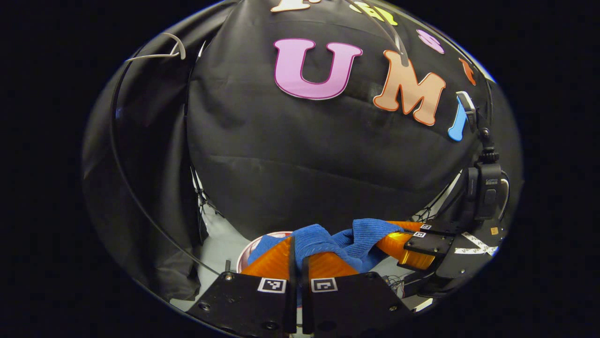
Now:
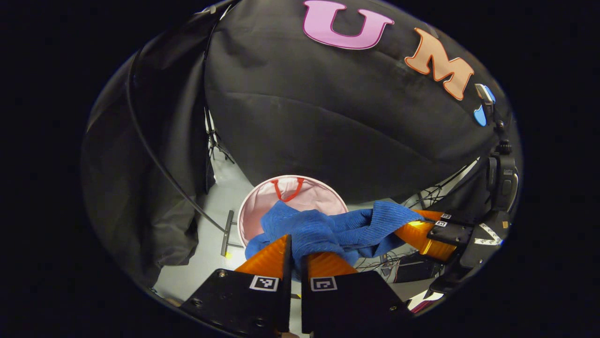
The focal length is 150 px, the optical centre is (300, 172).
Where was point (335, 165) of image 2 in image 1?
[321, 216]
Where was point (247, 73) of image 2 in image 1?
[227, 135]
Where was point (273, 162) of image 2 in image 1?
[261, 218]
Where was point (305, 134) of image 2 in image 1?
[289, 192]
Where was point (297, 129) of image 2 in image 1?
[280, 187]
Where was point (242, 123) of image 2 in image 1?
[228, 183]
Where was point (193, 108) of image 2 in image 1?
[180, 167]
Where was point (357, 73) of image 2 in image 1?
[330, 127]
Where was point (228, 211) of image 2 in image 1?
[224, 261]
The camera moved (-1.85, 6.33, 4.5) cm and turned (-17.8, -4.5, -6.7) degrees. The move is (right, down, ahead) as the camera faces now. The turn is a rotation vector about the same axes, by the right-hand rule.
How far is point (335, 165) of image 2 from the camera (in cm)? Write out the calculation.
Same point in image 1: (321, 216)
Lens distortion: too large to triangulate
Depth by eye ≈ 65.9 cm
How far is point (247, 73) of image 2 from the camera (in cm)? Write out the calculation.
Same point in image 1: (227, 135)
Lens distortion: too large to triangulate
Depth by eye ≈ 40.3 cm
